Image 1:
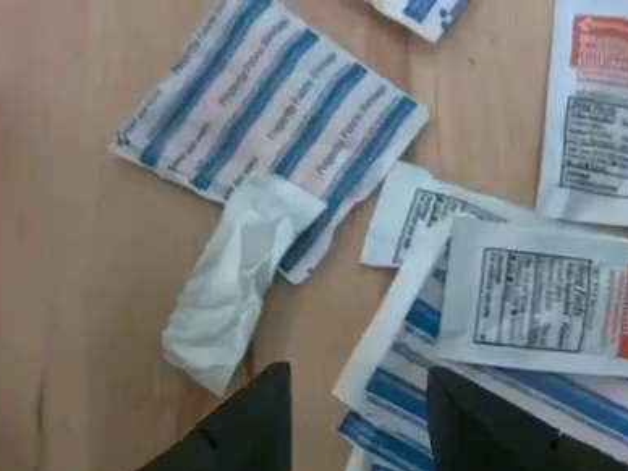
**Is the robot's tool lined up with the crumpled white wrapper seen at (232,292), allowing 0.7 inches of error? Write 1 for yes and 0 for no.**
0

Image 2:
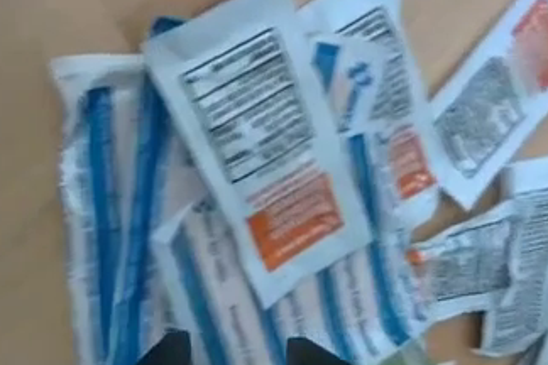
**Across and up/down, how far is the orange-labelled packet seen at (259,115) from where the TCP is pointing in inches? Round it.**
0 inches right and 2 inches up, then it's aligned.

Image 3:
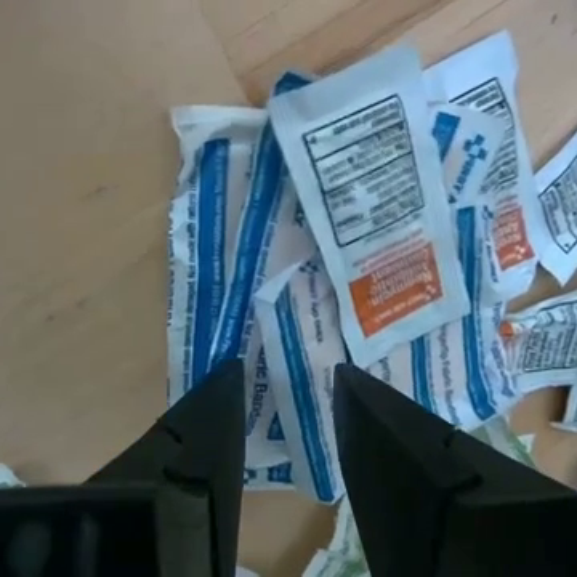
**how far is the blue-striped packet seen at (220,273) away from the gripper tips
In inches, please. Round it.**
About 1 inch.

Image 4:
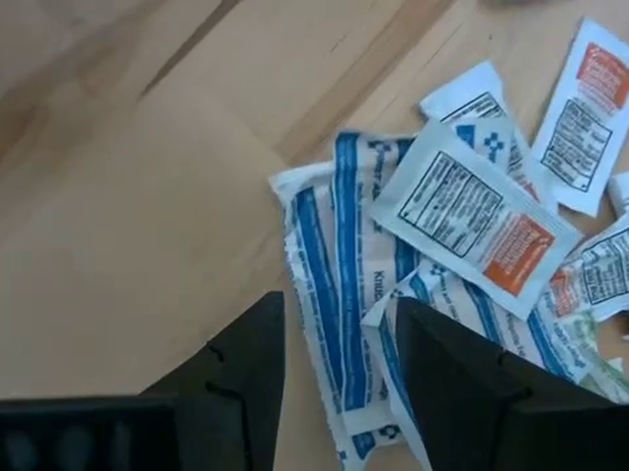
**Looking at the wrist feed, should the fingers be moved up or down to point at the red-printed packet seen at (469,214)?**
Up from the camera's view.

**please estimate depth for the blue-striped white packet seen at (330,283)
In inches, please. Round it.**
It's roughly 5 inches from the lens.

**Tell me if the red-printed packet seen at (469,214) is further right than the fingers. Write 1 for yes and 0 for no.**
1

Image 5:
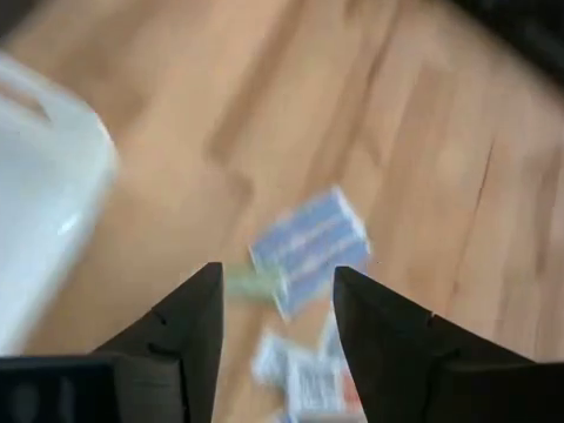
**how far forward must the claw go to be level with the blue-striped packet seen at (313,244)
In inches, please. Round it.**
Roughly 6 inches.

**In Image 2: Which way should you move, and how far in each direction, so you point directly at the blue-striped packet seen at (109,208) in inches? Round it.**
It needs 1 inch left and 1 inch up.

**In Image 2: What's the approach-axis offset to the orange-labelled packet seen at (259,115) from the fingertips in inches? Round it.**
1 inch.

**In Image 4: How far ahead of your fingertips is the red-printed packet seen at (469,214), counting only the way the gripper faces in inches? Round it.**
1 inch forward.

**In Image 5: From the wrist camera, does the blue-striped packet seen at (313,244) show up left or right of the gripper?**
Right, no doubt.

